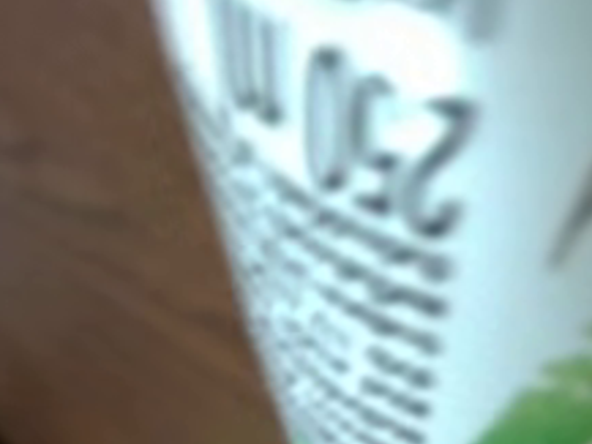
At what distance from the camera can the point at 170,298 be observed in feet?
0.68

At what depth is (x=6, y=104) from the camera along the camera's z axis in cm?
23.2

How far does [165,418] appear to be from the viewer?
24.2 centimetres

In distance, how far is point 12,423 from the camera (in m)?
0.36

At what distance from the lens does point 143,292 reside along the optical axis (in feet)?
0.72

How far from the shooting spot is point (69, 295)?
0.26 metres

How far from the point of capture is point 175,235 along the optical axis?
19.3 centimetres

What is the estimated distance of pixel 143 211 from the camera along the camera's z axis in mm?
200

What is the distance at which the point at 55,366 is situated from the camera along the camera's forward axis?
0.957 ft

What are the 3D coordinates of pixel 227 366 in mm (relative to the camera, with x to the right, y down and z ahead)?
(-14, 31, 201)

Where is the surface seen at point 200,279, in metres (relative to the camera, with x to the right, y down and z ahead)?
(-0.019, 0.012, 0.194)
